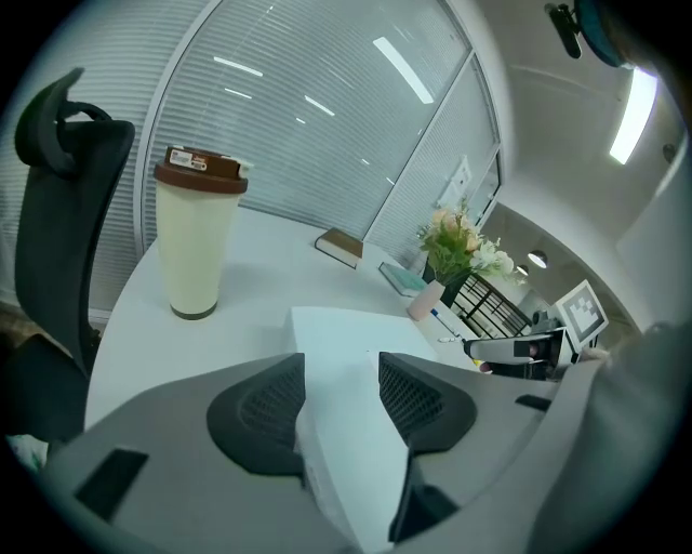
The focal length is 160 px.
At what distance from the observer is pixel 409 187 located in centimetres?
96.0

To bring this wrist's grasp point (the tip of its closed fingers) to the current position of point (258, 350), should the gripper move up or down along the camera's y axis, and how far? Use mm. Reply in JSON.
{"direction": "down", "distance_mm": 44}

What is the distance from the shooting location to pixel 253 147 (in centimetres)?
46.6

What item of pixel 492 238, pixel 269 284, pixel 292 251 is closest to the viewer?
pixel 269 284

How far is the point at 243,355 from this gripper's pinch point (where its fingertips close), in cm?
15.3

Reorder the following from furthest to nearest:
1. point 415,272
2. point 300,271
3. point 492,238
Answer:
point 492,238 > point 415,272 > point 300,271

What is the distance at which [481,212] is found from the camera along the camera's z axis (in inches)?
80.33

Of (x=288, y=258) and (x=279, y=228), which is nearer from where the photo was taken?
(x=288, y=258)

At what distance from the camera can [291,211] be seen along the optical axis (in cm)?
70.8

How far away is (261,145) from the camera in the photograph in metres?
0.474

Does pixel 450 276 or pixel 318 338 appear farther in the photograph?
pixel 450 276

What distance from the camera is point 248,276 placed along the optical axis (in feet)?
0.944

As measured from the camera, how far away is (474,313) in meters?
2.315

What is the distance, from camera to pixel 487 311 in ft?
9.556

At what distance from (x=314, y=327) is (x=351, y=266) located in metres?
0.401

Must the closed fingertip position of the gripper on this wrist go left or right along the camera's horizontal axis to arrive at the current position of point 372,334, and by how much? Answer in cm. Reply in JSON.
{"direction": "right", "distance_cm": 2.9}

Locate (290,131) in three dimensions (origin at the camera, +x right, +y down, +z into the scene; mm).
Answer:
(-211, -550, 490)

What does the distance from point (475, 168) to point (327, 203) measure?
1597 mm

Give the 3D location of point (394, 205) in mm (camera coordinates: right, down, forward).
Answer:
(315, -457, 994)

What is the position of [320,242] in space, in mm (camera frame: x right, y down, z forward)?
(-85, -110, 546)

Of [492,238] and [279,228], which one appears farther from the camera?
[492,238]

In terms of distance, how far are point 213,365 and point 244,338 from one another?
54mm

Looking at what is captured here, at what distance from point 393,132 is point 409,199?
1.508ft

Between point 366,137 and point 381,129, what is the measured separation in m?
0.102

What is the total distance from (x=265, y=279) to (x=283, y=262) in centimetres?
9.4

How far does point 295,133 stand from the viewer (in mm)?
504

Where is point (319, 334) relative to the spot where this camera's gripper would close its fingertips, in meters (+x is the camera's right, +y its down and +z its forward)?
(-0.038, 0.014, 0.068)
